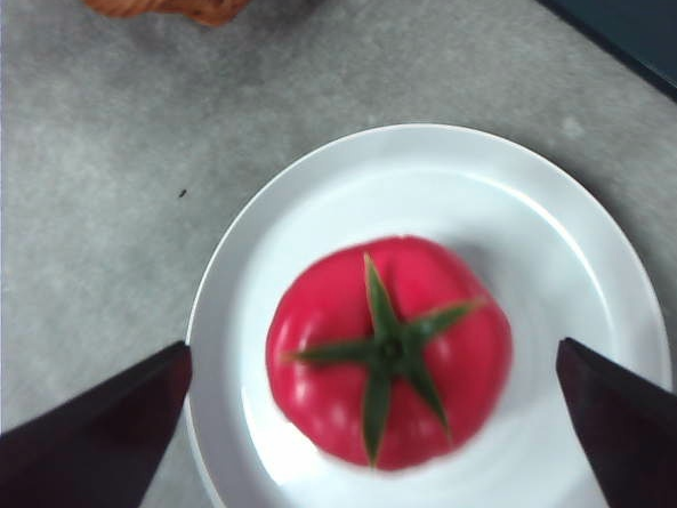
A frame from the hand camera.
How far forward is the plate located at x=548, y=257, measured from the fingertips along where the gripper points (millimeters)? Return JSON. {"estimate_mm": 80}
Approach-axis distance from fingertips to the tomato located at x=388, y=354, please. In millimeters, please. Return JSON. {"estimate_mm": 25}
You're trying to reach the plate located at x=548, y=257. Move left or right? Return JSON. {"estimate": "right"}
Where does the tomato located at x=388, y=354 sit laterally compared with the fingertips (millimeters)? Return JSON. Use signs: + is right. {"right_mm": 3}
